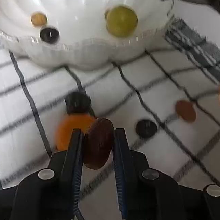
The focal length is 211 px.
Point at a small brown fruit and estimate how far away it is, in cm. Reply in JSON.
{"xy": [97, 147], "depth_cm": 11.4}
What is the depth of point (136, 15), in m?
0.306
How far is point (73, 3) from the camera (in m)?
0.400
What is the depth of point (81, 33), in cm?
33.3
